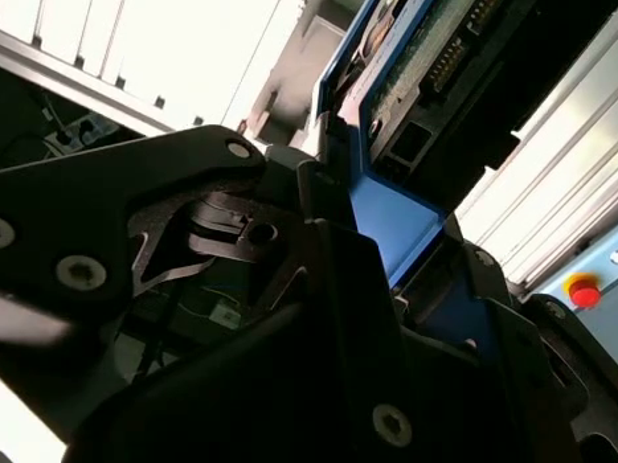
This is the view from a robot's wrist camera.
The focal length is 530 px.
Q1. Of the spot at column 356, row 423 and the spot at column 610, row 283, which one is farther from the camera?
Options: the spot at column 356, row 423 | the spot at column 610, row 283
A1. the spot at column 610, row 283

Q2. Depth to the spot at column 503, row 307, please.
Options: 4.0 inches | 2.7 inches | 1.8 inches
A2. 4.0 inches

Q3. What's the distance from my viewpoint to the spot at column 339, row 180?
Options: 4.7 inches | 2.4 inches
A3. 4.7 inches

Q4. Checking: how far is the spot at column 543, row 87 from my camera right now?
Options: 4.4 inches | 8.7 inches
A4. 4.4 inches

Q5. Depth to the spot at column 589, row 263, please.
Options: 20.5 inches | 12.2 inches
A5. 20.5 inches

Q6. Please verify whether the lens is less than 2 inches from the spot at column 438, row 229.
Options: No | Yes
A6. No

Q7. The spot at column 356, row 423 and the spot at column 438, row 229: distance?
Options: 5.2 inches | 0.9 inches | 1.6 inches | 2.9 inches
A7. 2.9 inches

